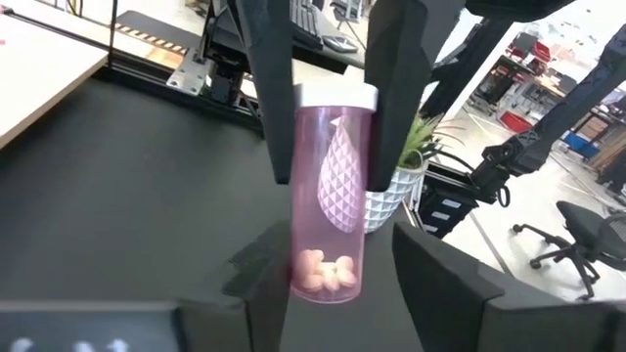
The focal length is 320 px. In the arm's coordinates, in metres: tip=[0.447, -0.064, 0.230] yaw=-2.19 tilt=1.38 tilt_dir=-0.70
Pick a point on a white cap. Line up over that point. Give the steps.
White cap: at (329, 92)
Spot straight below the gripper: (345, 234)
Error right in the picture ≈ -0.027 m
Error up in the picture ≈ -0.002 m
Picture right, in the arm's axes = (cos(yaw), sin(yaw)) = (cos(-2.19), sin(-2.19)) = (-0.580, -0.814)
Picture up, in the arm's axes = (-sin(yaw), cos(yaw)) = (0.814, -0.580)
Move = error right × picture right + error up × picture up = -0.027 × (-0.580, -0.814) + (-0.002) × (0.814, -0.580) = (0.014, 0.023) m
Target = tip + move = (0.447, -0.064) + (0.014, 0.023) = (0.461, -0.041) m
Length of the move = √(0.014² + 0.023²) = 0.027 m
Already lined up (within 0.02 m)? 0.027 ≥ 0.02, so no
